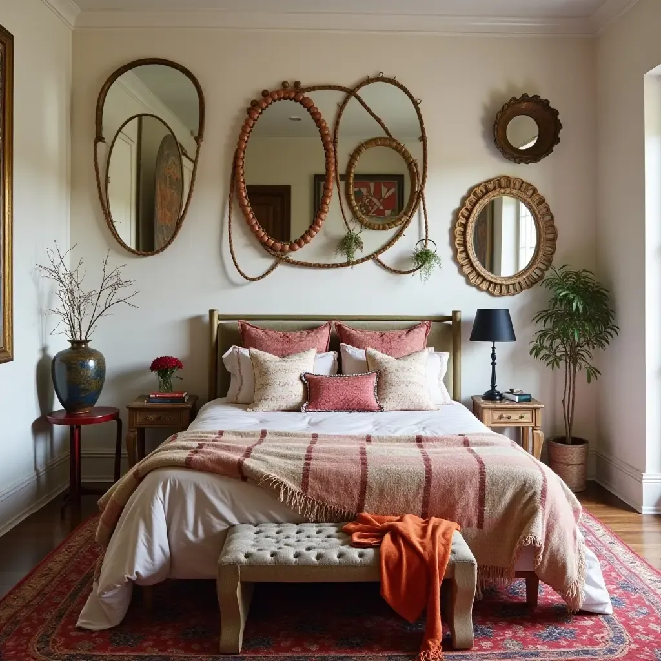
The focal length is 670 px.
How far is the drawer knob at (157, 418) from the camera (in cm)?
442.6
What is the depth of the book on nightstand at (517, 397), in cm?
455.9
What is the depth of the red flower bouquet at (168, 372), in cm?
456.6
